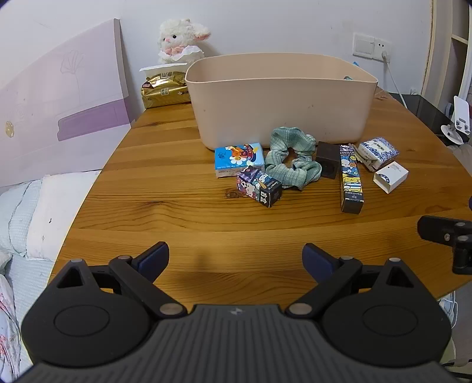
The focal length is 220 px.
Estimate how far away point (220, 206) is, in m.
0.262
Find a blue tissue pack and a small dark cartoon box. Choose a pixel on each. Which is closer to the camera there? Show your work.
Blue tissue pack: pixel (238, 159), depth ≈ 28.8 cm
Small dark cartoon box: pixel (260, 187), depth ≈ 24.6 cm
Depths: 24.6 < 28.8
Answer: small dark cartoon box
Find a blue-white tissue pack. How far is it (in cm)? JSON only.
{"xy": [378, 151], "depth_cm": 28.0}
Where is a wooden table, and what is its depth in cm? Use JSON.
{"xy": [176, 218], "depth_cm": 25.5}
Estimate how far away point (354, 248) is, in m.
0.205
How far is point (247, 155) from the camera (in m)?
0.292
